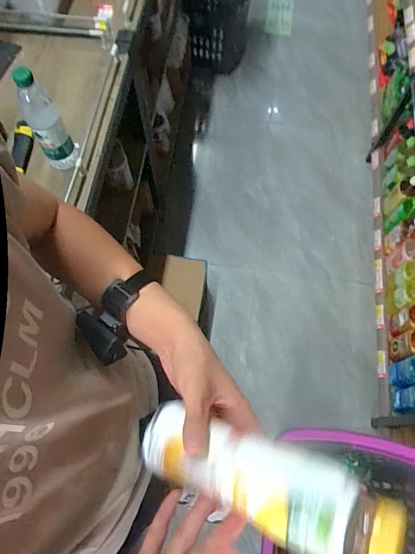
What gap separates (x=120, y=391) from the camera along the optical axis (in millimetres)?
468

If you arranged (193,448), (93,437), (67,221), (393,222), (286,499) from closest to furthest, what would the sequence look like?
(286,499) < (193,448) < (93,437) < (67,221) < (393,222)

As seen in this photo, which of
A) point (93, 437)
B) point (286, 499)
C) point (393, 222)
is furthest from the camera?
point (393, 222)

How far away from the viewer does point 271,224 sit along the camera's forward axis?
5.830 ft

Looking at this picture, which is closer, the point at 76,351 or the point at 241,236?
the point at 76,351

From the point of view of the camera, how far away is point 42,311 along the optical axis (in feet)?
1.187

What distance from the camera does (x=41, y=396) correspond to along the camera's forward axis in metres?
0.346

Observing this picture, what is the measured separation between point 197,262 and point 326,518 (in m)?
1.211

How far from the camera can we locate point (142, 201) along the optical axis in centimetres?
145.0

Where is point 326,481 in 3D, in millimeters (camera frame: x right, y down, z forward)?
(87, 149, 293)

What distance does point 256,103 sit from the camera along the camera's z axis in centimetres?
205.7

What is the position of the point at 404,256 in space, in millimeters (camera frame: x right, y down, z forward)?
(713, -73, 1448)

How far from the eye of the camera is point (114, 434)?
1.522 ft

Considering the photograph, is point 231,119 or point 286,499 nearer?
point 286,499

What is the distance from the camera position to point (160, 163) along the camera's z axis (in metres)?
1.621

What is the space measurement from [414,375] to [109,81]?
4.091 ft

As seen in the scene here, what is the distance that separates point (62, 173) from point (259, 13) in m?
1.928

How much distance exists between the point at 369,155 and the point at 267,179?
504mm

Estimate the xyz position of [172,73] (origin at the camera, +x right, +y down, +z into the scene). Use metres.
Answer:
(-0.164, -0.944, 1.865)

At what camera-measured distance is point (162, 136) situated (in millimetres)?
1539

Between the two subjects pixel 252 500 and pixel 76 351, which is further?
pixel 76 351

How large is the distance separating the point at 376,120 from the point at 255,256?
0.870 m

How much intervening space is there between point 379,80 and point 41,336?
208.4 centimetres
